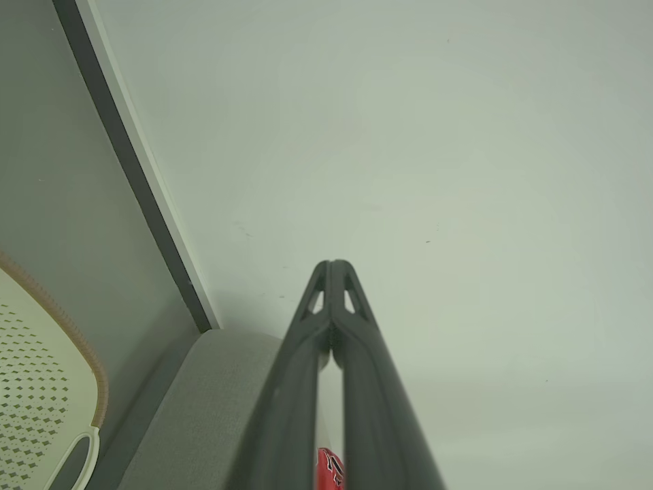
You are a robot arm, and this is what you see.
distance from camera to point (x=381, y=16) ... 19.9 inches
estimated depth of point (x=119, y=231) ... 26.3 inches
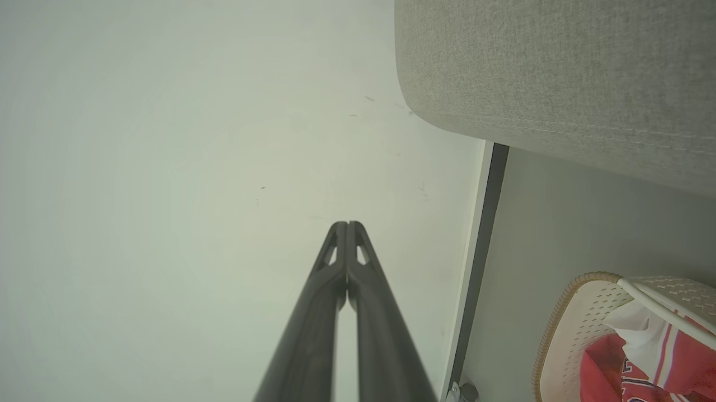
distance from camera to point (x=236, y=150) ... 22.9 inches
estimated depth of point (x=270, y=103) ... 21.6 inches
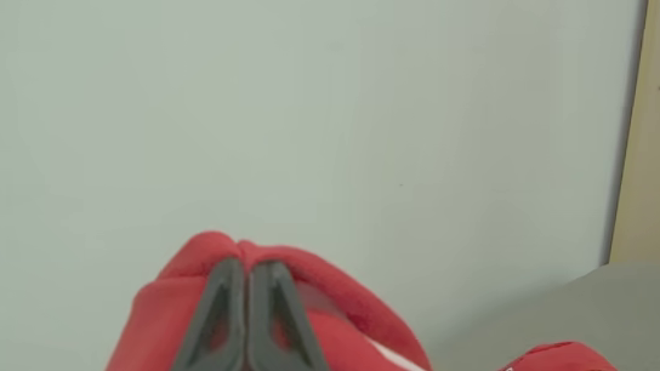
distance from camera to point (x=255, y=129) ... 26.9 inches
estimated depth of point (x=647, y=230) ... 54.4 inches
